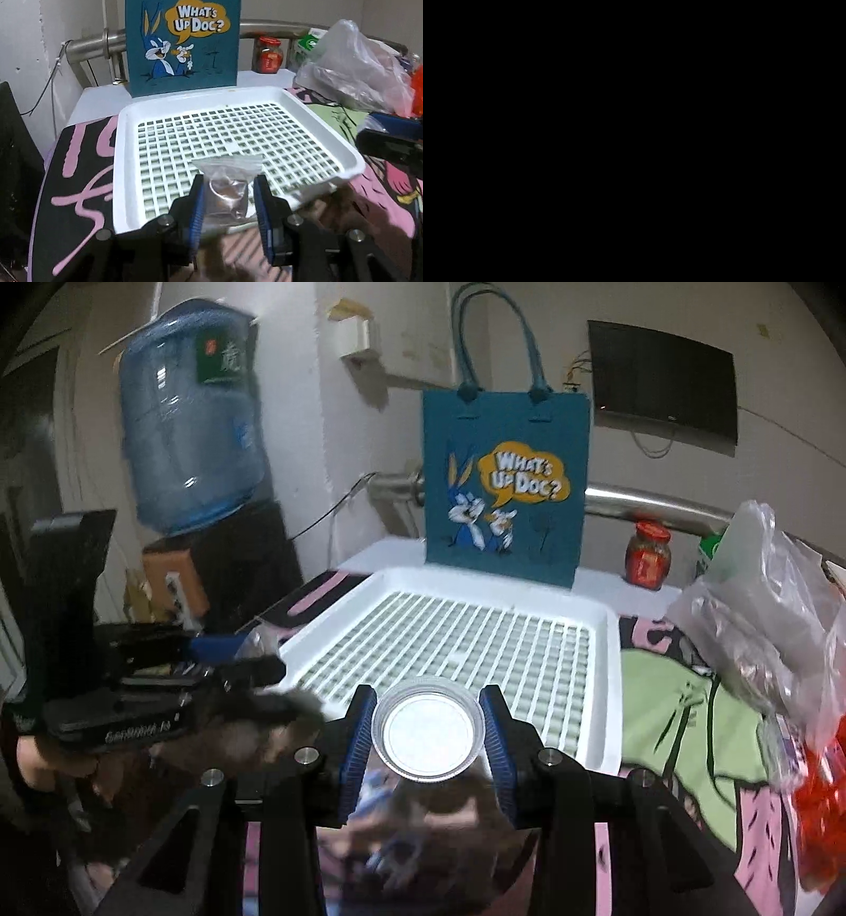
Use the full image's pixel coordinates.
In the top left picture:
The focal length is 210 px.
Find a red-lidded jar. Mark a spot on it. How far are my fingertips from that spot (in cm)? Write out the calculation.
Where the fingertips would meet: pixel (230, 180), depth ≈ 13.1 cm
Red-lidded jar: pixel (268, 54), depth ≈ 55.5 cm
Ahead = object depth - fingertip depth = 55.5 - 13.1 = 42.4 cm
Right of the fingertips ≈ 10.6 cm
Down from the fingertips ≈ -23.4 cm
Distance = √(ahead² + right² + down²) = √(42.4² + 10.6² + (-23.4)²) = 49.6 cm
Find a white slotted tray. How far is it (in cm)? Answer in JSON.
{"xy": [124, 155], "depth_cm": 23.4}
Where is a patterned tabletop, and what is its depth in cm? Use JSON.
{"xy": [77, 168], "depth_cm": 24.5}
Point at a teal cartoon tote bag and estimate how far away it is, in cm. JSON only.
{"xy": [184, 25], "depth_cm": 41.2}
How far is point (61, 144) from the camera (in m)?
0.280
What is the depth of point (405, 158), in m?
0.097
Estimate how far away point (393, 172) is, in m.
0.275
